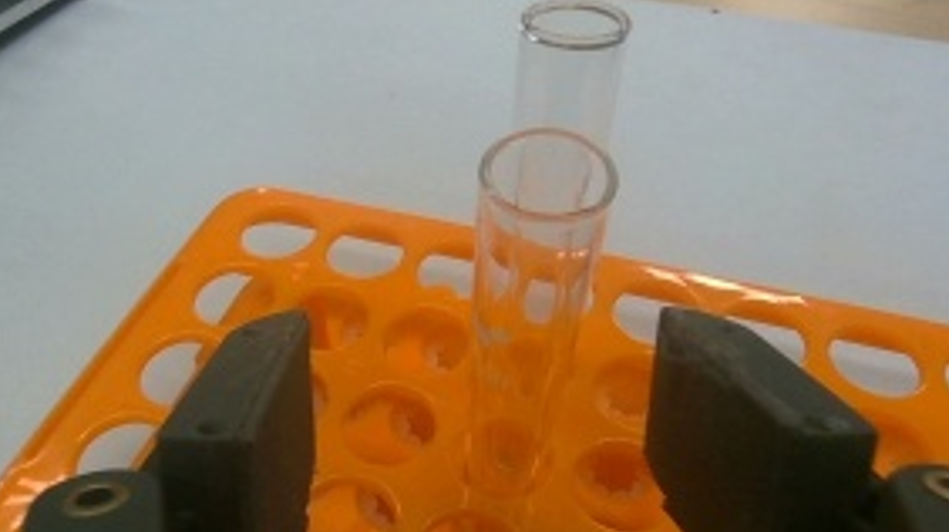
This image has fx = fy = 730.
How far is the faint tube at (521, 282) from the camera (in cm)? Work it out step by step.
Physical size ≈ 6.3 cm
Edge pixels: (471, 483), (560, 130)
Size in pixels = √((560 − 471)² + (483 − 130)²) = 364 px
Distance = focal length × physical size / size in pixels = 730 × 6.3 / 364 = 12.6 cm
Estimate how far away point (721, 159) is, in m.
0.27
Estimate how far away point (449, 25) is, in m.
0.34
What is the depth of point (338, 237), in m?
0.17
